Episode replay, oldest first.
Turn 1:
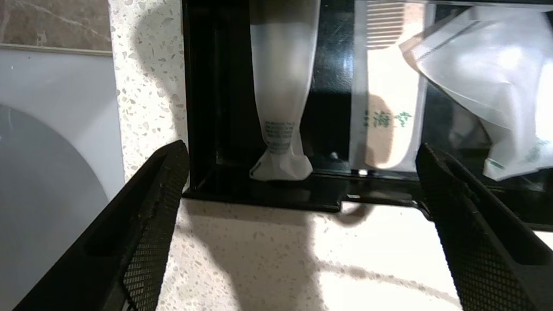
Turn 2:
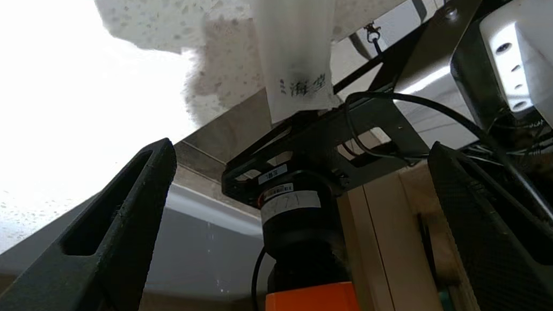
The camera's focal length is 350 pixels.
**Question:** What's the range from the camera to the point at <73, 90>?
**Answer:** 173 mm

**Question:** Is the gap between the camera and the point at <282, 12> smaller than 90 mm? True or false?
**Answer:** false

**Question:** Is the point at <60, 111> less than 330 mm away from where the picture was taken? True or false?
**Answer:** true

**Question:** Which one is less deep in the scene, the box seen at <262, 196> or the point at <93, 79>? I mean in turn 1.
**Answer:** the box seen at <262, 196>

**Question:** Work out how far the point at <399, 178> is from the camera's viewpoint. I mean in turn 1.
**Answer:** 204 mm

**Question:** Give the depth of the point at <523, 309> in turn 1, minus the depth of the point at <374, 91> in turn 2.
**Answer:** -241 mm

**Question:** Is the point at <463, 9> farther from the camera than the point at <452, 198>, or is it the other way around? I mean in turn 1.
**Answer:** the point at <463, 9>

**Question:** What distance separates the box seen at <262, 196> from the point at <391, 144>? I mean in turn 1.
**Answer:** 78 mm

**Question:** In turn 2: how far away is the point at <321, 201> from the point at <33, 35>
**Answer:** 298 mm

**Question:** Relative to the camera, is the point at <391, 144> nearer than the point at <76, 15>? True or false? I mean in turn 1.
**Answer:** true

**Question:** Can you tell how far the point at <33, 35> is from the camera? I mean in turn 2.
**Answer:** 146 mm

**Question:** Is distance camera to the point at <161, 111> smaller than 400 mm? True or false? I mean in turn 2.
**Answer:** true

